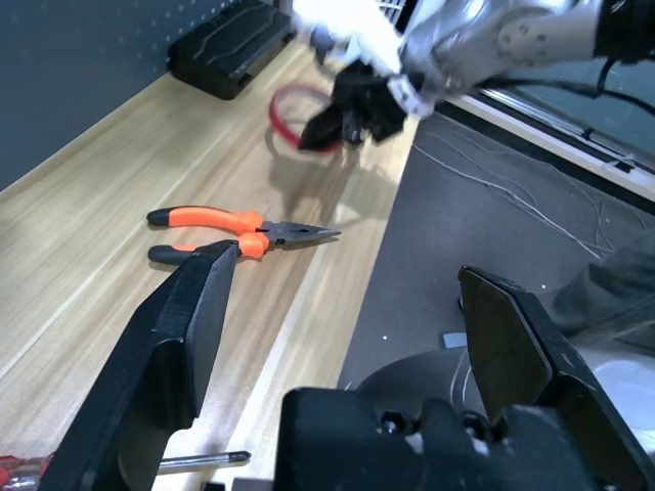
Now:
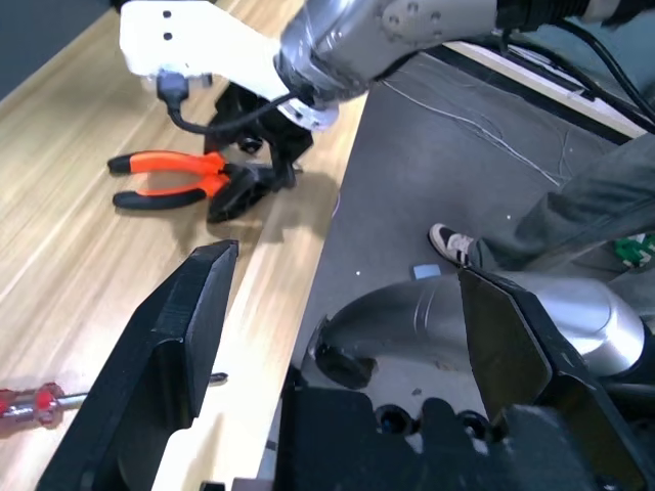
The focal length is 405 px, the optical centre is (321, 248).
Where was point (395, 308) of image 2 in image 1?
[431, 383]
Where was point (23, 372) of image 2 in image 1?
[32, 436]
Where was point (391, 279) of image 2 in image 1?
[419, 346]
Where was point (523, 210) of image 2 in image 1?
[560, 280]
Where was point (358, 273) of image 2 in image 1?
[385, 337]
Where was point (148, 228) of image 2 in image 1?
hidden
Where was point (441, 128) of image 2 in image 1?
[472, 193]
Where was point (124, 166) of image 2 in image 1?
[162, 219]
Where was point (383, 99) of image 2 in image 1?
[414, 164]
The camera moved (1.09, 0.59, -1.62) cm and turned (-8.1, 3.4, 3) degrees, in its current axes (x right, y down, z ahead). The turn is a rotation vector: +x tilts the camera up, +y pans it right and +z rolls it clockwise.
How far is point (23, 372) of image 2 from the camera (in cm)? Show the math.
Same point in image 1: (32, 436)
Lens distortion: small
With the camera's turn undone = (32, 436) rotated by (8.1, -3.4, -3) degrees = (21, 392)
Disparity in y = 392 - 372 = 20 px
Pixels from centre = 392 - 248 = 144 px
Depth = (focal length * move down - pixels from centre * move ahead) / disparity = (405 * 0.59 - 144 * (-1.62)) / 20 = (238.95 - (-233.28)) / 20 = 472.23 / 20 = 23.6 cm
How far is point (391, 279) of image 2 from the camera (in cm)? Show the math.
Same point in image 1: (419, 346)
Lens distortion: small
With the camera's turn undone = (419, 346) rotated by (8.1, -3.4, -3) degrees = (395, 282)
Disparity in x = 395 - 391 = 4 px, too small to triangulate
Depth: about 116.4 cm
